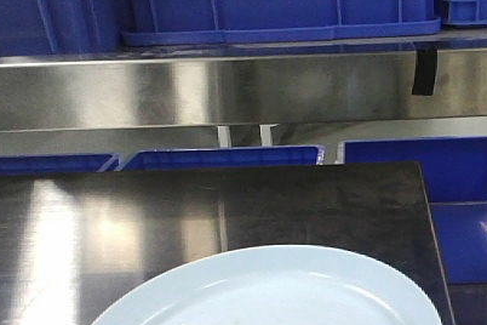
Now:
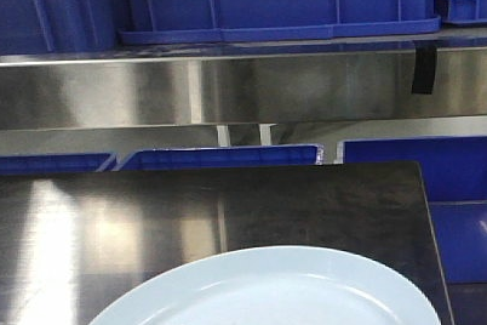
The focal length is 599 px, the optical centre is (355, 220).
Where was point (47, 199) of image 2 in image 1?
[50, 199]
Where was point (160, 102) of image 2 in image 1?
[162, 103]
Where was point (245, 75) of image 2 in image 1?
[246, 76]
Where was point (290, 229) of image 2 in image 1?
[291, 229]
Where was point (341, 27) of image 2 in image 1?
[342, 28]
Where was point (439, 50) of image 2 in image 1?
[439, 51]
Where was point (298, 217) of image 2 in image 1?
[300, 217]
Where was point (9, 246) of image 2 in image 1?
[12, 246]
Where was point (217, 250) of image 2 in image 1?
[219, 249]
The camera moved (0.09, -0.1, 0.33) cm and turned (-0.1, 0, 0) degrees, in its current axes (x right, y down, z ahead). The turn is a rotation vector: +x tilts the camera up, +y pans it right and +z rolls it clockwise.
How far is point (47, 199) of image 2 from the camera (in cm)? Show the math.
Same point in image 1: (50, 199)
Lens distortion: small
With the camera's turn undone = (50, 199) rotated by (0.1, 0, 0) degrees = (50, 198)
Disparity in x = 50 − 47 = 3 px, too small to triangulate
Estimated depth ≈ 53.6 cm
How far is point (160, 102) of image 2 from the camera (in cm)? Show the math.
Same point in image 1: (162, 103)
Lens distortion: small
With the camera's turn undone = (162, 103) rotated by (0.1, 0, 0) degrees = (162, 102)
Disparity in x = 162 − 160 = 2 px, too small to triangulate
Estimated depth ≈ 49.5 cm
